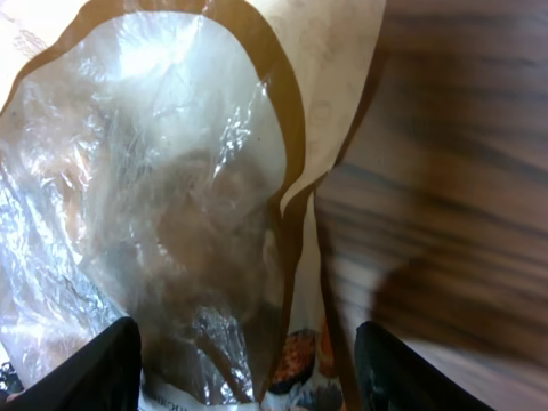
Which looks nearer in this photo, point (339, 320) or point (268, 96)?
point (268, 96)

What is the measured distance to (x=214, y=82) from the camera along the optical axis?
0.269 ft

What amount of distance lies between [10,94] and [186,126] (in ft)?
0.160

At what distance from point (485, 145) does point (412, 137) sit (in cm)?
1.5

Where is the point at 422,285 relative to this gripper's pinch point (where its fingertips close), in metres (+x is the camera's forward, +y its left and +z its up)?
(0.001, -0.042, 0.014)

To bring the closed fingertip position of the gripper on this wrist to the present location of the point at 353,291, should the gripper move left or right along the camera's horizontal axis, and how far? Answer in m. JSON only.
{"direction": "right", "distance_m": 0.026}

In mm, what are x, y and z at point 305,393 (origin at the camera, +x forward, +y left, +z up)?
(96, -8, -48)

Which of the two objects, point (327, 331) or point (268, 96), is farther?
point (327, 331)

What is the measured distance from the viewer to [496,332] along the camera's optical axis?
9.3 cm

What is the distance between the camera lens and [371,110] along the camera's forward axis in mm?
88

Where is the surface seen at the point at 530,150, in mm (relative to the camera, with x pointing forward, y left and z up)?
(79, -54, 12)

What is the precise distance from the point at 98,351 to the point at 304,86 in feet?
0.227

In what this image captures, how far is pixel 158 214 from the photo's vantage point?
8.8 cm

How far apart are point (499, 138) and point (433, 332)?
51mm

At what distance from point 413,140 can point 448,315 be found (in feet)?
0.149

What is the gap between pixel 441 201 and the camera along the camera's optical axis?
88 mm

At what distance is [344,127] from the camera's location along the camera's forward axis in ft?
0.282

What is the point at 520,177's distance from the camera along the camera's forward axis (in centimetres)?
8.1

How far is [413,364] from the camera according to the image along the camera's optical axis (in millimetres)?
70

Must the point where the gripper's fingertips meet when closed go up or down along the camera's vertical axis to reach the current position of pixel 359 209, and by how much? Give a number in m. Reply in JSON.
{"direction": "up", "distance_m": 0.033}

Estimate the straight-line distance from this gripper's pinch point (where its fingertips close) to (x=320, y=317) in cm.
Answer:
1.8

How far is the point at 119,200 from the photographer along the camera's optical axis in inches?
3.56

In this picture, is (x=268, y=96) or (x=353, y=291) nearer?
(x=268, y=96)

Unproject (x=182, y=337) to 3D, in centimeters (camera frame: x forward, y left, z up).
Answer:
(9.2, 2.3, -3.3)

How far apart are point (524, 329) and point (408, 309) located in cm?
2.6
